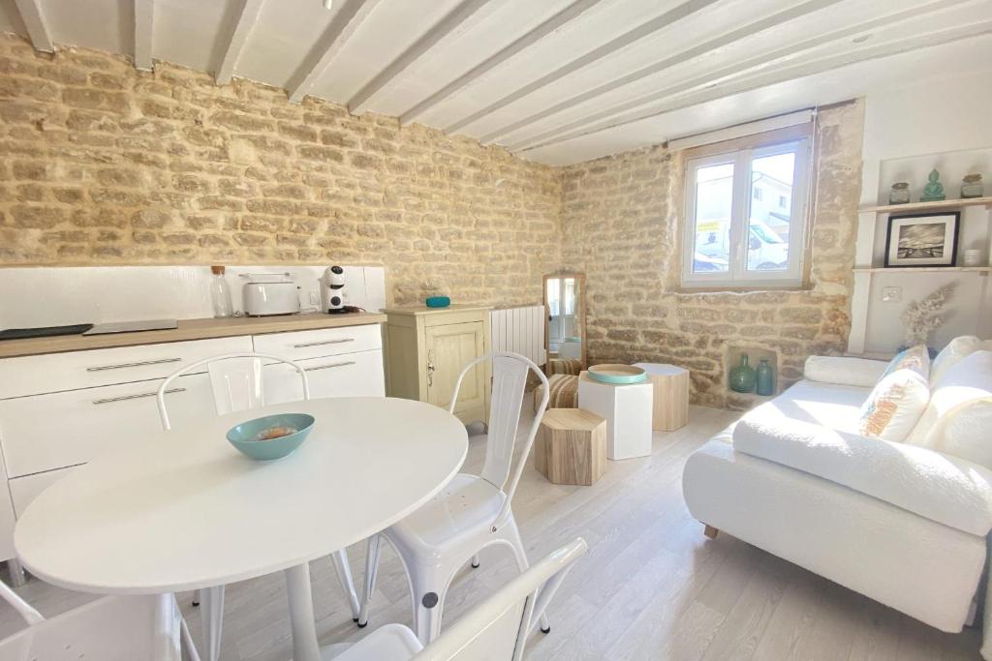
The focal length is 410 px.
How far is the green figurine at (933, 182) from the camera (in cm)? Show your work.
Opposite edges: (935, 167), (935, 201)
Physical size ~ 22.1 cm
Size in the image = 201 - 167 = 34 px
Depth = focal length * physical size / size in the image = 410 * 22.1 / 34 = 266.5 cm
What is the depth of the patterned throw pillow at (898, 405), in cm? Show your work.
Opposite edges: (915, 371), (872, 437)
Physical size ~ 29.8 cm
Size in the image = sqrt((915 - 872)**2 + (437 - 371)**2) = 79 px
Depth = focal length * physical size / size in the image = 410 * 29.8 / 79 = 154.7 cm
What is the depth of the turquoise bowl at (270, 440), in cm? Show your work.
Opposite edges: (227, 439), (314, 423)
Physical size ~ 22.2 cm
Size in the image = sqrt((314 - 227)**2 + (439 - 423)**2) = 88 px
Depth = focal length * physical size / size in the image = 410 * 22.2 / 88 = 103.4 cm
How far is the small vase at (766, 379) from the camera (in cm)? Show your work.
Opposite edges: (765, 358), (764, 396)
Physical size ~ 31.8 cm
Size in the image = sqrt((765 - 764)**2 + (396 - 358)**2) = 38 px
Depth = focal length * physical size / size in the image = 410 * 31.8 / 38 = 343.1 cm
